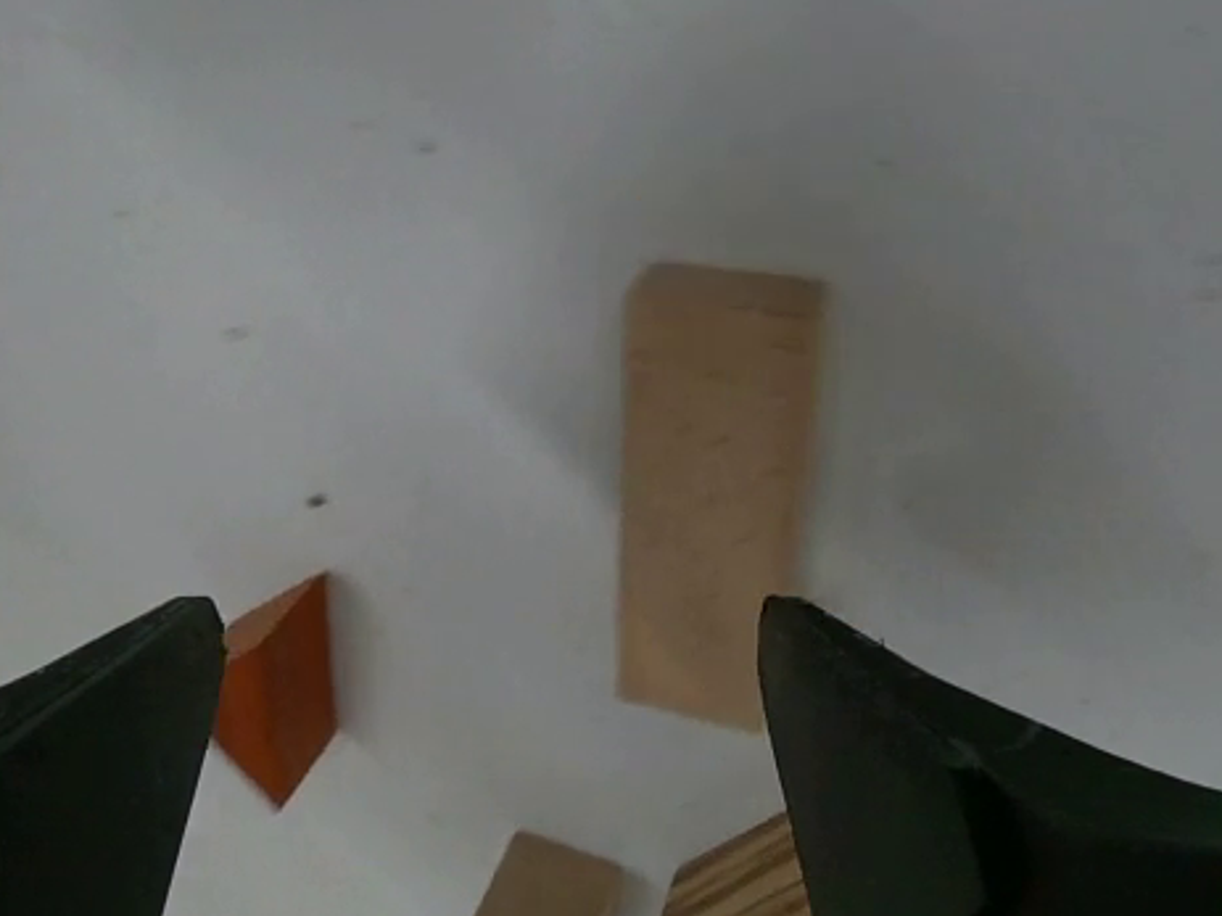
> Can you estimate how wide the plank at (x=721, y=344) actually is? Report lengths in cm. Round it. Digits only.
3
> The plank at (x=721, y=344) is how far from the small tan block at (x=552, y=898)? Report lengths in cm. Round it. Digits only.
16
> Let me know the depth of the plank at (x=721, y=344). Report lengths in cm. Round it. Digits only.
16
